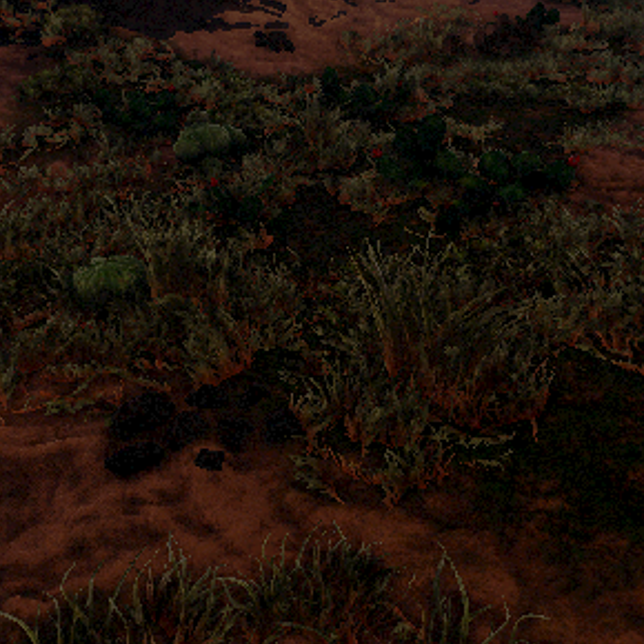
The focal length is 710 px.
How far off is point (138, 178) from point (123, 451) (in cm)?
276

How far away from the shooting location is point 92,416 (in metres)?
2.51

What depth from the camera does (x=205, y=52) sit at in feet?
21.8

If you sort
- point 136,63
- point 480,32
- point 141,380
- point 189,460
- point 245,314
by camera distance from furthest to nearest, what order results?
point 480,32, point 136,63, point 245,314, point 141,380, point 189,460

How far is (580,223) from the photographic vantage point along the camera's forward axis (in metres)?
3.52

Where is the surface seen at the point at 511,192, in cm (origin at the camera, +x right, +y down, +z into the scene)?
(97, -68, 362)

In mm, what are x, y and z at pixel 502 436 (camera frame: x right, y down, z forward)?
(539, 333, 2196)

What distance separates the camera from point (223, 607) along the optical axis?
1.82m

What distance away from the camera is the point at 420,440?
2.25 meters

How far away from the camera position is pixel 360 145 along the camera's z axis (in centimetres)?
484

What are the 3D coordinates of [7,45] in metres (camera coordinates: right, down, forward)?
(-2.89, -2.55, 6.22)

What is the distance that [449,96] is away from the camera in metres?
5.85

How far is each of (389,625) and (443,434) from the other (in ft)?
2.01

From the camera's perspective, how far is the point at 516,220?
3.65m

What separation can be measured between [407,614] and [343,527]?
30 centimetres

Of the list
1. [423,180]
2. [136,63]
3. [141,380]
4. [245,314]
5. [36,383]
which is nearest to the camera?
[141,380]

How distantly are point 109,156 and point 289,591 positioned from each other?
3764mm

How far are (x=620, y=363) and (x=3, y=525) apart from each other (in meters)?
2.07

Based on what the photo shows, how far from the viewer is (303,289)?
3.14 m

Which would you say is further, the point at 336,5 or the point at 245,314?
the point at 336,5

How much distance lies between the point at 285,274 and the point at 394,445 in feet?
3.54

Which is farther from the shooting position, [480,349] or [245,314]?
[245,314]

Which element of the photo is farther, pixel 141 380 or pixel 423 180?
pixel 423 180
